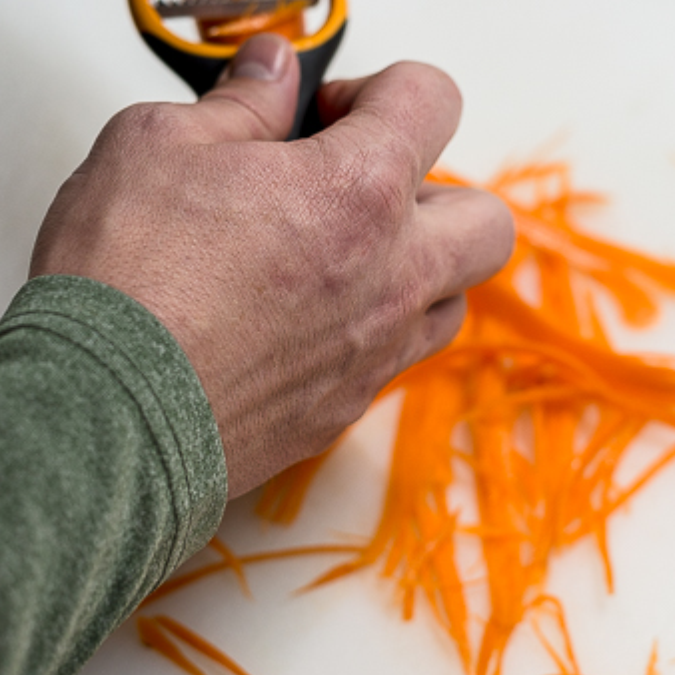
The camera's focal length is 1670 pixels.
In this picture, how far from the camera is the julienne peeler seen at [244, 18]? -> The camera is 540 mm from the julienne peeler seen at [244, 18].
